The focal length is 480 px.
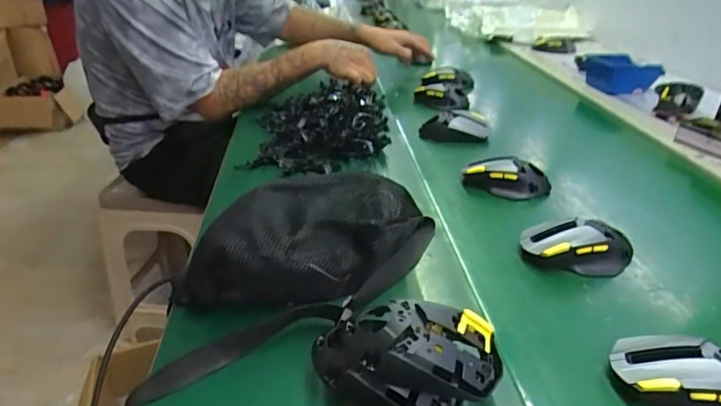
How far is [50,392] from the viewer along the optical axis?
1173 mm

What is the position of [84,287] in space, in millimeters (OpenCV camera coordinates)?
(-905, 277, 1582)

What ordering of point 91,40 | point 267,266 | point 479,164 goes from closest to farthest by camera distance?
point 267,266, point 479,164, point 91,40

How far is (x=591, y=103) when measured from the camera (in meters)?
1.003

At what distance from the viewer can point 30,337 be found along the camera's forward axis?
138.9 centimetres

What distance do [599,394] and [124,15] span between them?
89.7 cm

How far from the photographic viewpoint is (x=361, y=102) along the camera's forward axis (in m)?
0.903

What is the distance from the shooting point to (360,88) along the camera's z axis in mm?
921

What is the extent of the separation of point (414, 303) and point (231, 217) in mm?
201

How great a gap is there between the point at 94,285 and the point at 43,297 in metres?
0.199

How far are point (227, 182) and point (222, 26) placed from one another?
0.588 metres

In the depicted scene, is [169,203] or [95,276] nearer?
[169,203]

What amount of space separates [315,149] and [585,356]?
1.586ft

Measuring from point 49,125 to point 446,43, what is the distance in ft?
6.693

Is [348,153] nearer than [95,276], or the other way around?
[348,153]

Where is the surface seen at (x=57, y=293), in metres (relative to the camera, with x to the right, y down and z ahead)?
(-1.010, 0.301, 1.604)

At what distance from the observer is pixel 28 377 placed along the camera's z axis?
122.4 cm

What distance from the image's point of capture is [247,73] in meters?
0.922

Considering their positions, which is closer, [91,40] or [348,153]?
[348,153]

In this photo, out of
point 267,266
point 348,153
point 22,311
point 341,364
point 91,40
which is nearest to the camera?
point 341,364

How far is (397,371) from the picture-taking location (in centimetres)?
34.2

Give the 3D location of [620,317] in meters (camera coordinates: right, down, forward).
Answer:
(0.241, 0.106, 0.447)

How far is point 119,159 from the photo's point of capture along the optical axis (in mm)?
1059
